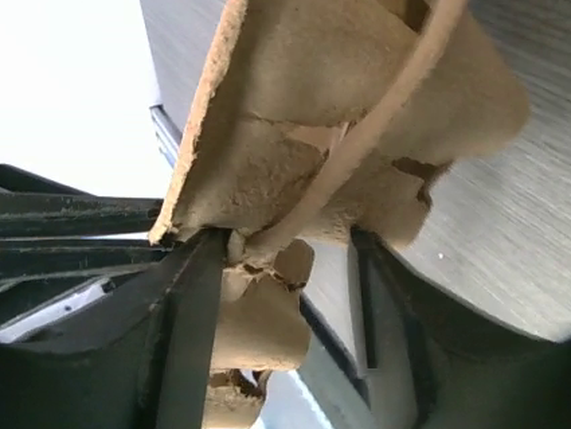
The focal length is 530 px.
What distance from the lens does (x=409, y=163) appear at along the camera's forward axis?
0.454 feet

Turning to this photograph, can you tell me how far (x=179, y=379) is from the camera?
85 mm

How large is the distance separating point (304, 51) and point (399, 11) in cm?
3.0

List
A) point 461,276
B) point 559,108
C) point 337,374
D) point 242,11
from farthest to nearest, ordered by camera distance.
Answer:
1. point 337,374
2. point 461,276
3. point 559,108
4. point 242,11

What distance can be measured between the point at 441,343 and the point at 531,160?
0.137 metres

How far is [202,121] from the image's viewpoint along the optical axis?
0.343 ft

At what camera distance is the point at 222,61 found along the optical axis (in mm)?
99

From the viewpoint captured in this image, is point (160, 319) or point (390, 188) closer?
point (160, 319)

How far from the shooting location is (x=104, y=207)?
0.433 ft

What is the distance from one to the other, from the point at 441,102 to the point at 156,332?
0.257 ft

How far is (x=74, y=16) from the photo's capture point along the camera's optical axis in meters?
0.644

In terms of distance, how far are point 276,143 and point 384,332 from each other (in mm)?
50

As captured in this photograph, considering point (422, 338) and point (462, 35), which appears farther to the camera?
point (462, 35)

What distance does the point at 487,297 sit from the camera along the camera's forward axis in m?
0.234

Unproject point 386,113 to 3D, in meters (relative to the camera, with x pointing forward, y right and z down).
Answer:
(0.110, 0.021, -0.021)

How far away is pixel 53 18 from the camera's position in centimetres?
63.3

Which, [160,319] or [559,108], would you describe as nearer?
[160,319]

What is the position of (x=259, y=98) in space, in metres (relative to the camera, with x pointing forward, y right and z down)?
(0.108, -0.005, -0.024)

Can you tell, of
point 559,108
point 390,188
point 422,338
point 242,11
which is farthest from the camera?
point 559,108

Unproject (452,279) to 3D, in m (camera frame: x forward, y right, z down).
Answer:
(0.253, 0.080, 0.031)

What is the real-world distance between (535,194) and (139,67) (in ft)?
2.126

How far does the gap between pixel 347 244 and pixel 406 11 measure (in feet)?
0.212

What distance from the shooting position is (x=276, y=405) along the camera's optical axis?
0.737 m
